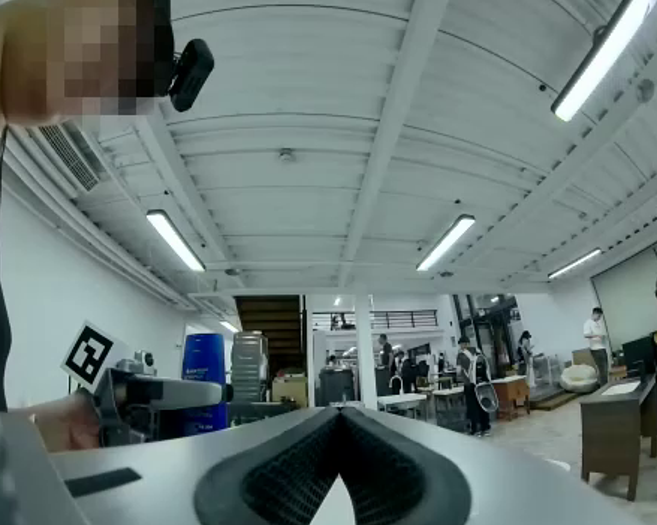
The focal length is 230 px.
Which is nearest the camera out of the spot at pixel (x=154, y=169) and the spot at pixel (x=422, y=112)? The spot at pixel (x=422, y=112)
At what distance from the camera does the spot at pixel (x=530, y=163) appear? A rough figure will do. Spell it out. One hundred seventy-five centimetres
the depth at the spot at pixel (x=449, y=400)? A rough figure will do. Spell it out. Three hundred fifteen centimetres
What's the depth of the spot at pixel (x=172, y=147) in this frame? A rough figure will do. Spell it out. One hundred sixty-one centimetres
